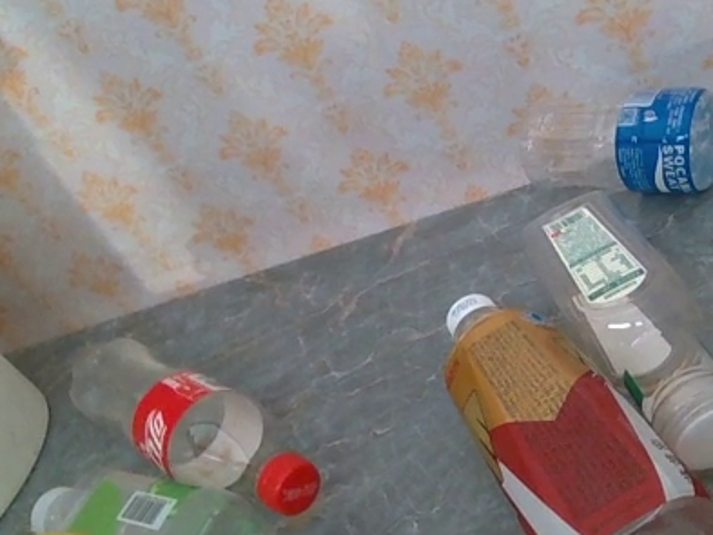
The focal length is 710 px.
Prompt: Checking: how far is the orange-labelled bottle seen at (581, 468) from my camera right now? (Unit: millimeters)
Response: About 256 millimeters.

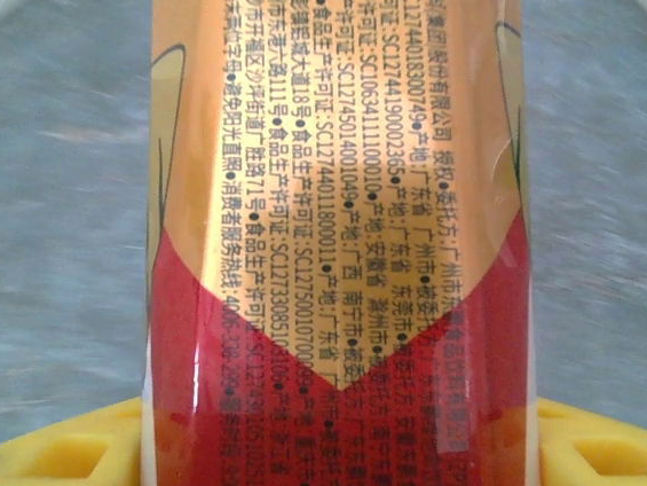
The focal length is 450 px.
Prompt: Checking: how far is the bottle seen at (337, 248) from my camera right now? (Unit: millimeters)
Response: About 57 millimeters.

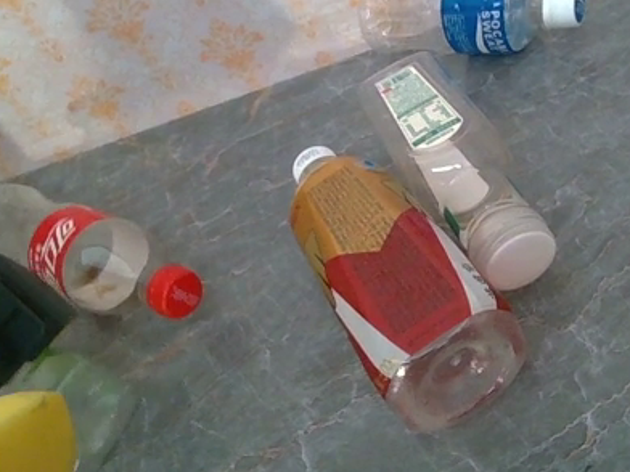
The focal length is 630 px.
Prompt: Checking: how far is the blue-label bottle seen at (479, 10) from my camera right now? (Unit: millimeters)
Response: About 399 millimeters.

